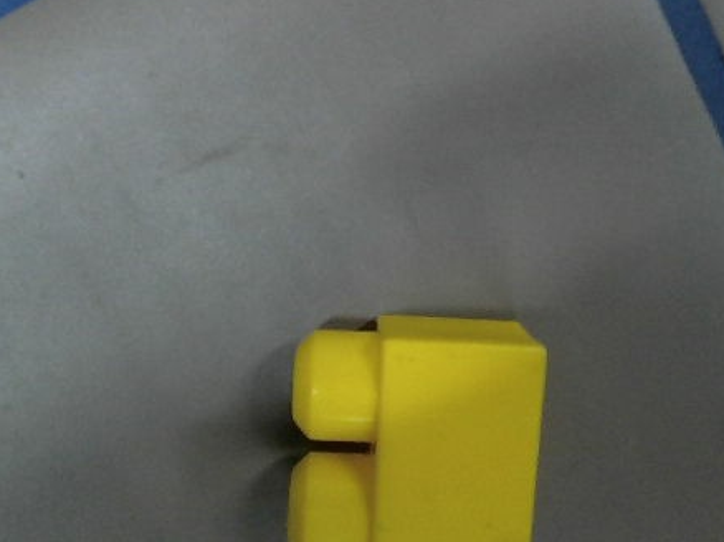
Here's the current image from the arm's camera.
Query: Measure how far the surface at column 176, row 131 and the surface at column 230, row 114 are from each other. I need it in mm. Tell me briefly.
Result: Roughly 14 mm in a straight line.
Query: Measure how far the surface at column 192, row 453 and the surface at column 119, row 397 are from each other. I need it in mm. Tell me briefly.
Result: Roughly 24 mm in a straight line.
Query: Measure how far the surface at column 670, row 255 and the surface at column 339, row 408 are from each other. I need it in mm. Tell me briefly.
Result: Roughly 96 mm in a straight line.
